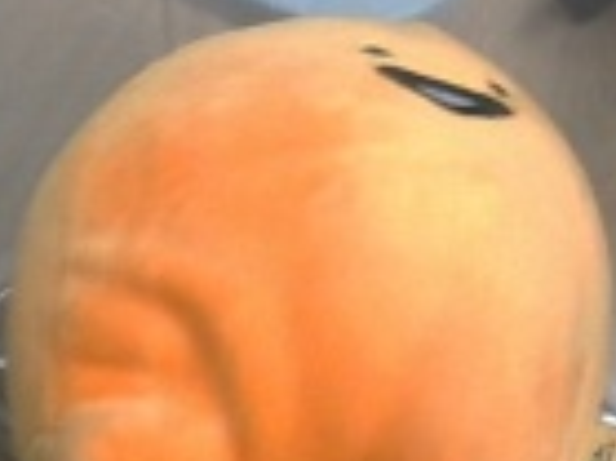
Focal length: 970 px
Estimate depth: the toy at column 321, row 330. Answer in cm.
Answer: 15.2
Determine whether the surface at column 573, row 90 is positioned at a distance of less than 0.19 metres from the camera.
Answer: no
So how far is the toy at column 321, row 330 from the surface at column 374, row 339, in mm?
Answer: 8
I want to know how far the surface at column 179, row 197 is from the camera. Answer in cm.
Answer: 16.6
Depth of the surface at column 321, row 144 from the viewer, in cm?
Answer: 16.7
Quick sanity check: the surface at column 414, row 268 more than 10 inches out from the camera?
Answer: no
